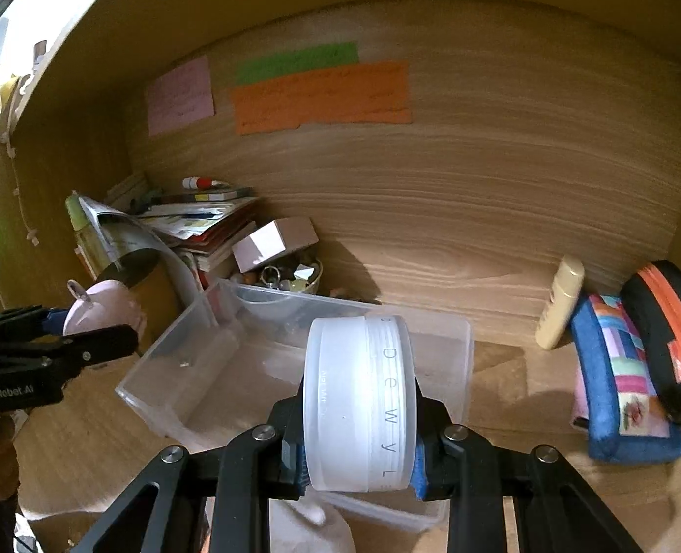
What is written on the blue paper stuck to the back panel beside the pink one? There's no blue paper there; they're pink, green and orange.
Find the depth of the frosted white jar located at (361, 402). 7.6 cm
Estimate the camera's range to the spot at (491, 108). 22.4 cm
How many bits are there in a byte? Eight bits
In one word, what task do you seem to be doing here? Tidying
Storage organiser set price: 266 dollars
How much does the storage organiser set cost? 266 dollars
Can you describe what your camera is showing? A gripper holds a white round container over a clear plastic box in a wooden nook, with papers and small items on the left and a cream tube and colourful pouches on the right.
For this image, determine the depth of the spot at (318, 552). 11.2 cm
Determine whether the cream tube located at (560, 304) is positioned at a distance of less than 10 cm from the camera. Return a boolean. false
